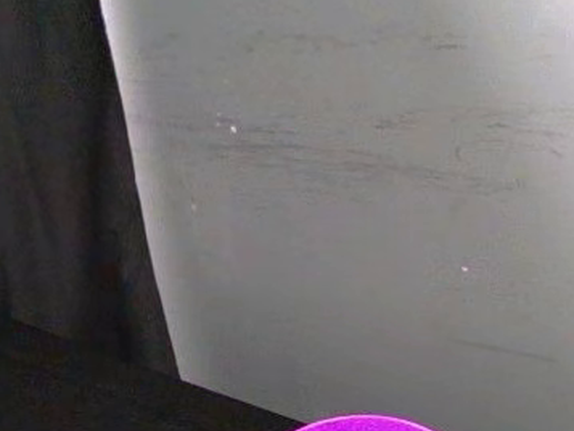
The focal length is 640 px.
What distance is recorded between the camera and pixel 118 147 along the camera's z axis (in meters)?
0.848

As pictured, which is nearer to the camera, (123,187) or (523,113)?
(523,113)

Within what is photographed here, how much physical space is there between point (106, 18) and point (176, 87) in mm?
154

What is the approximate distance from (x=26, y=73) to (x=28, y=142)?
0.281 ft

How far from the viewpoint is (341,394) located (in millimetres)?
839

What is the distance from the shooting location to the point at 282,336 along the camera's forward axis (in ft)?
2.879

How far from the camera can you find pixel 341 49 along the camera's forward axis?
2.394 ft

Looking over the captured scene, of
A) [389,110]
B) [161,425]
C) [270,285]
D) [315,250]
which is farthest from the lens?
[270,285]

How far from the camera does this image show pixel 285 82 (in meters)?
0.784

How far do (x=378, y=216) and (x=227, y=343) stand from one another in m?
0.338

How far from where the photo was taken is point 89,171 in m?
0.859

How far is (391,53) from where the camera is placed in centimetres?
69.6

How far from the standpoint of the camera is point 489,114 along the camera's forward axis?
0.646 m

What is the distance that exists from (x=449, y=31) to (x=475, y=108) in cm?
8.1

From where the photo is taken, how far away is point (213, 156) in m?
0.877

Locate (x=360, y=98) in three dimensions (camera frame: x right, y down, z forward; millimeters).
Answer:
(84, -130, 729)

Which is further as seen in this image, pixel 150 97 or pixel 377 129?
pixel 150 97

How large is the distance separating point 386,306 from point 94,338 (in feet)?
1.419

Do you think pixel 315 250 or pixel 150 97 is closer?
pixel 315 250

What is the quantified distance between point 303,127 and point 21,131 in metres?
0.364

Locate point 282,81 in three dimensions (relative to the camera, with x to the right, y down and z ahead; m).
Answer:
(-0.005, -0.160, 0.785)

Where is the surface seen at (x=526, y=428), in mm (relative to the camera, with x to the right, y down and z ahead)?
(276, 244, 693)

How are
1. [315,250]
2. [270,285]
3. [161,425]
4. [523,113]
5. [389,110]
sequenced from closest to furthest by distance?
1. [161,425]
2. [523,113]
3. [389,110]
4. [315,250]
5. [270,285]
